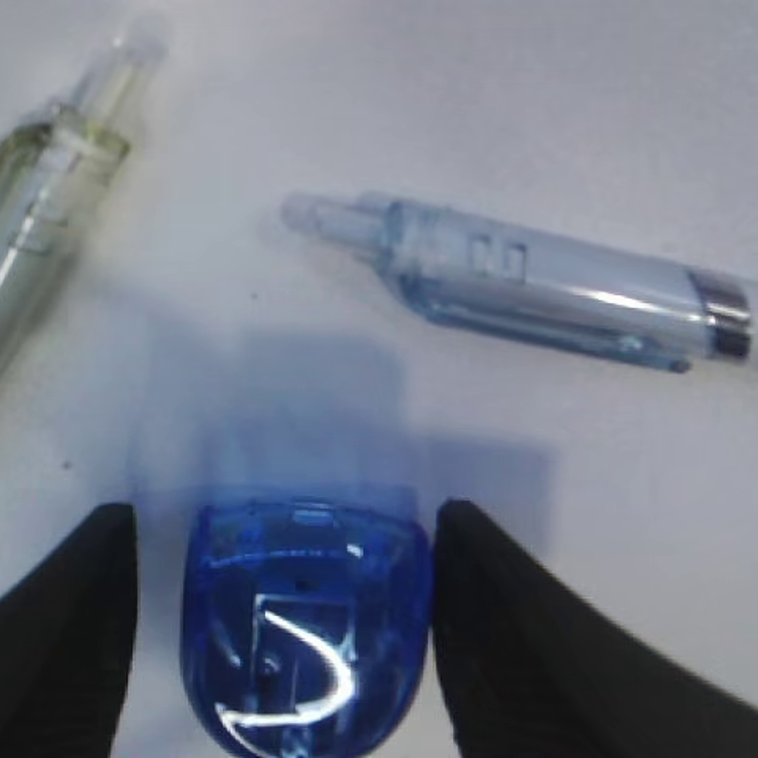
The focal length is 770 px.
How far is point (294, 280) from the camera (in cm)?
11.5
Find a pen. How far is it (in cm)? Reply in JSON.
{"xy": [51, 172], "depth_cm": 10.4}
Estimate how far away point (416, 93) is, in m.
0.11
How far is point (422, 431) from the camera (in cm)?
12.1
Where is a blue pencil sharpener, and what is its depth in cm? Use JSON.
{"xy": [307, 596], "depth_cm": 11.1}
